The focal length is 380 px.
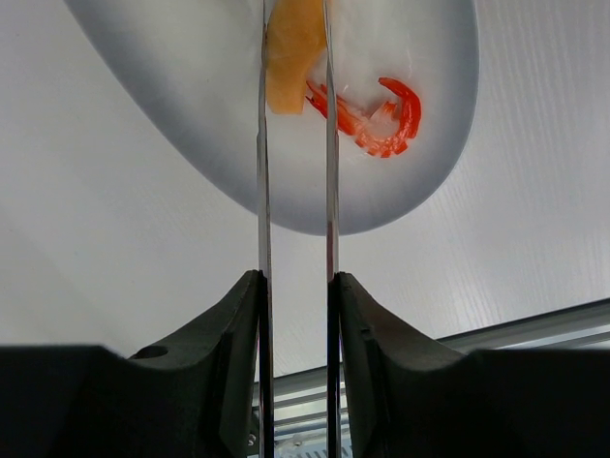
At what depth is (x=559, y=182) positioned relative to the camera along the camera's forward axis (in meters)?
0.26

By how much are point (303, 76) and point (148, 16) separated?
0.10 metres

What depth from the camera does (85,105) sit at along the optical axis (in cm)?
26.5

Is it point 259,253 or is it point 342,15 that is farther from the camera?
point 259,253

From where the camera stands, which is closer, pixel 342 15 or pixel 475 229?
pixel 342 15

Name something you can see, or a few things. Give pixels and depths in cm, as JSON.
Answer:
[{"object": "white plate", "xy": [190, 122], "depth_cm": 24.5}]

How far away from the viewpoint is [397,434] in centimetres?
6.2

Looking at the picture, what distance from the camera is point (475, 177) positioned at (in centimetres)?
26.5

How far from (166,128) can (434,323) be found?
0.876 ft

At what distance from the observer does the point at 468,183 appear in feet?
0.88

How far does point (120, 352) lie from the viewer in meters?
0.39

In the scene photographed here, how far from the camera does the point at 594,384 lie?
32mm

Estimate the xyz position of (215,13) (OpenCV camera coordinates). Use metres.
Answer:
(-0.053, -0.129, 0.224)

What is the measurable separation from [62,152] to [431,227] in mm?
285

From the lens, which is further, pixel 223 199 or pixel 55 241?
pixel 55 241

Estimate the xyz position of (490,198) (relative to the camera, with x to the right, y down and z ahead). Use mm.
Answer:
(134, -22, 271)

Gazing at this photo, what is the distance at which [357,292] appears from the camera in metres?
0.12

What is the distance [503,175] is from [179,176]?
0.769 ft
